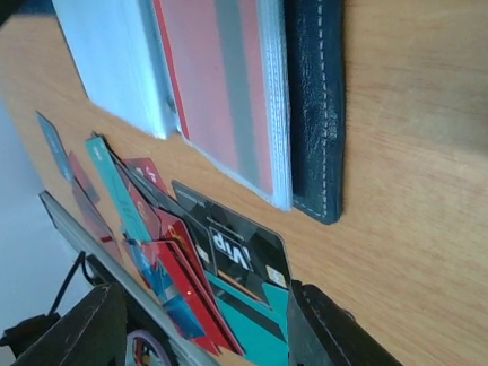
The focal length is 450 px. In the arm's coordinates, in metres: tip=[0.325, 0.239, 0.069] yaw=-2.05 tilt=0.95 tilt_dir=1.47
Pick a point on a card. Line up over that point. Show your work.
Card: pixel (50, 130)
Where the gripper would land: (375, 184)
Offset right in the image ≈ -0.323 m
Offset up in the image ≈ -0.199 m (measured in the arm's xy plane; from this camera angle, the point appears above the landing spot)
Image right, in the arm's axes = (cos(yaw), sin(yaw)) = (cos(-2.05), sin(-2.05)) = (-0.461, -0.887)
Image up, in the arm's axes = (-sin(yaw), cos(yaw)) = (0.887, -0.461)
Move = offset right × image right + offset up × image up = -0.323 × (-0.461, -0.887) + (-0.199) × (0.887, -0.461) = (-0.028, 0.378) m
New position = tip + move = (0.325, 0.239) + (-0.028, 0.378) = (0.297, 0.617) m
Length of the move = √((-0.028)² + 0.378²) = 0.379 m
Lined up before moving (within 0.02 m)? 0.379 ≥ 0.02, so no
